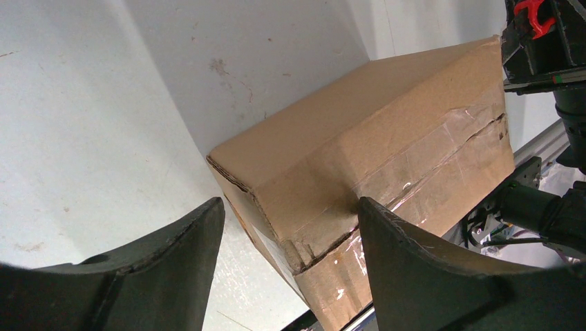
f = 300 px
Question: Depth reading at pixel column 511, row 75, in millimetres?
Answer: It's roughly 239 millimeters from the lens.

Question: How far does pixel column 99, row 35 lie from the point of view of this shot, in millimetres?
Answer: 176 millimeters.

Question: From the viewpoint of this shot, is pixel column 506, row 224 under 220 millimeters away?
Answer: No

Question: What's the depth of pixel column 419, row 269 in this frame, in millimetres?
Answer: Maybe 76 millimeters.

Question: I'd like the distance from the camera to pixel column 275, row 63. Measure in millimetres.
Answer: I'd estimate 235 millimeters.

Question: Report the point-to-point distance between pixel column 275, row 63 and pixel column 506, row 224. Measure in millimetres.
Answer: About 470 millimeters.

Question: Report the depth value at pixel column 441, row 176. Measure in millimetres.
Answer: Estimated at 174 millimeters.

Question: Range to pixel column 136, row 124, in millimetres?
Answer: 198 millimeters, roughly.

